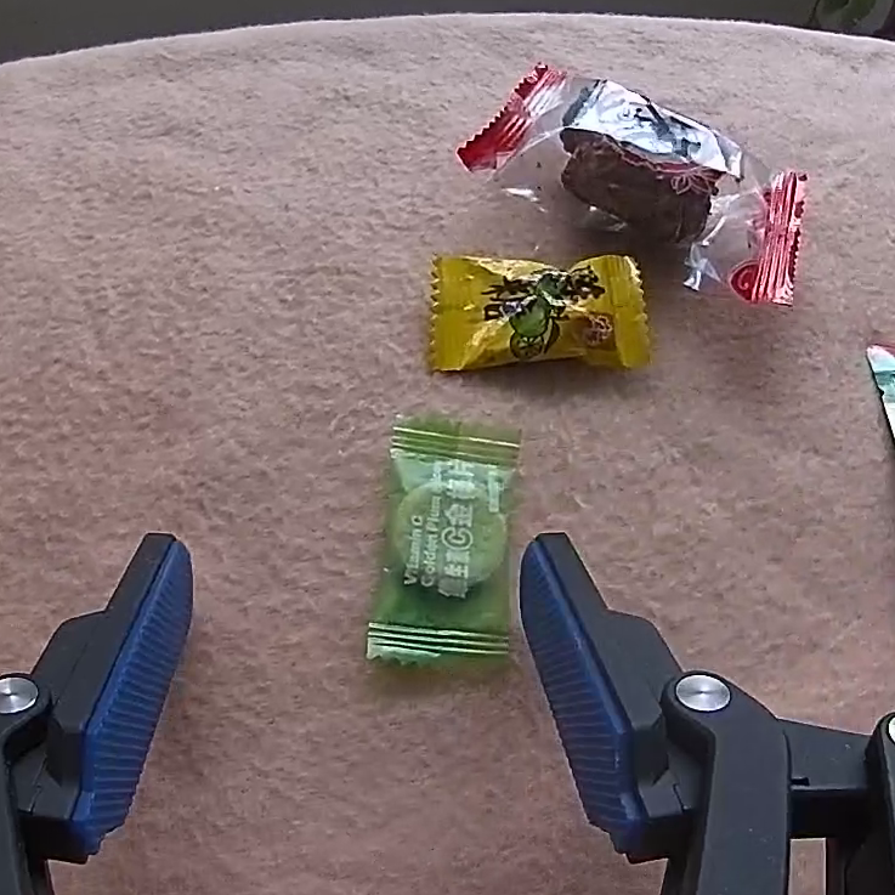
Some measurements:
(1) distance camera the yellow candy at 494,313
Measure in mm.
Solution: 160 mm or so.
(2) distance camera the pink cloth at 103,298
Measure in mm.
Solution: 166 mm or so.
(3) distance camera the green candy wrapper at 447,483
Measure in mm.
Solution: 137 mm or so.
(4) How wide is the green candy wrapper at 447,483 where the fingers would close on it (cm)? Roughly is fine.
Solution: roughly 2 cm
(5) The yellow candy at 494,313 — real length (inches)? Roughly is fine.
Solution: Estimated 2 in.
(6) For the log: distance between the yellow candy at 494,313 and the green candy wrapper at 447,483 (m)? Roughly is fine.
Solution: 0.04 m
